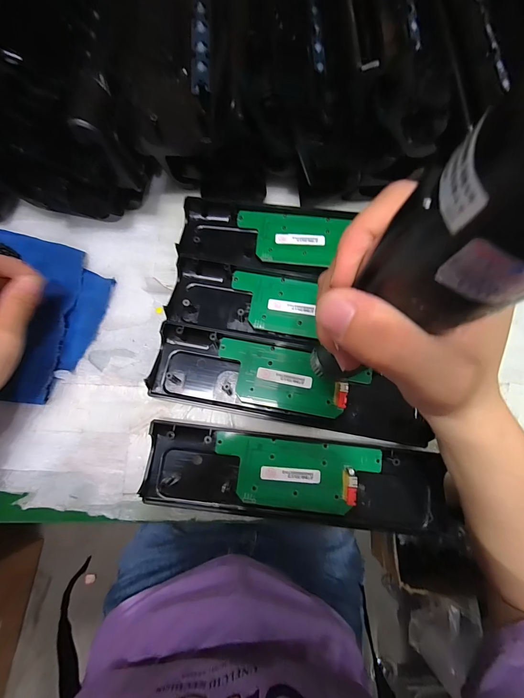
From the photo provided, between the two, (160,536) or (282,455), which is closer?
(282,455)

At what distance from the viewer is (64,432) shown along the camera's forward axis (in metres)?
0.28

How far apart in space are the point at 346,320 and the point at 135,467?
24.0cm

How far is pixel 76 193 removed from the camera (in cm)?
29.1

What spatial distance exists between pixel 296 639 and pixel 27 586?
986 millimetres

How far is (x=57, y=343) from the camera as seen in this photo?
0.28 m

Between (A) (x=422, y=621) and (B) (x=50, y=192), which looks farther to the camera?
(A) (x=422, y=621)

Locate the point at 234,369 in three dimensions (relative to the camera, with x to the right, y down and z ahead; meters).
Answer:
(-0.025, 0.019, 0.291)

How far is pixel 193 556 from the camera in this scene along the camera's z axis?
1.288 feet

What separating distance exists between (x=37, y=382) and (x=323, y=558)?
1.248 feet

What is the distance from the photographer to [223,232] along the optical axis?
0.33 m

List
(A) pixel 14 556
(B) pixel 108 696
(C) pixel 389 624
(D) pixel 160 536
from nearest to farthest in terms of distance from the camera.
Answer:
(B) pixel 108 696, (D) pixel 160 536, (A) pixel 14 556, (C) pixel 389 624

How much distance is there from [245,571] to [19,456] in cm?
25.9

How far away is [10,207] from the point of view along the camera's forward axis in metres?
0.32

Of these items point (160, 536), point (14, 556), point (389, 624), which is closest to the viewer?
point (160, 536)

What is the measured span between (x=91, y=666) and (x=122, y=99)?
1.801ft

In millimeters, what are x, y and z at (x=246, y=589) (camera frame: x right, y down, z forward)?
(-16, 251, 328)

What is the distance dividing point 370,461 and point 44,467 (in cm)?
27.6

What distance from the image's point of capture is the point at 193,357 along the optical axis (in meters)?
0.29

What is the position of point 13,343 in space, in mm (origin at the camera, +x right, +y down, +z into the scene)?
(-182, -4, 231)

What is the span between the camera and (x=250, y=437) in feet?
0.87

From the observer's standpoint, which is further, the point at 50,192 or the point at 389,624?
the point at 389,624

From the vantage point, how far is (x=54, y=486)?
10.54 inches
